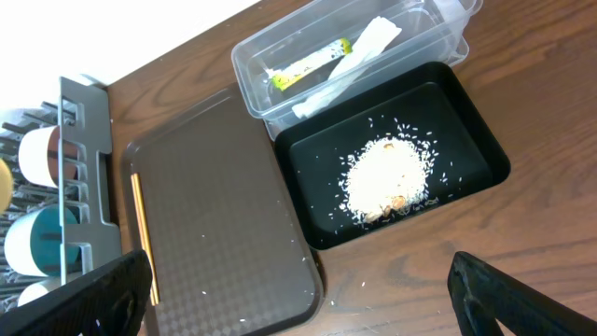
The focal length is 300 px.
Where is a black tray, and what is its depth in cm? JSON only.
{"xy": [422, 98], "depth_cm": 44.5}
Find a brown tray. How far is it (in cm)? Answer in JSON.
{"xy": [239, 286], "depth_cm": 46.2}
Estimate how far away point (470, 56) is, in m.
0.440
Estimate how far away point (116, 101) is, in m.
0.651
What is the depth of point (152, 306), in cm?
49.9
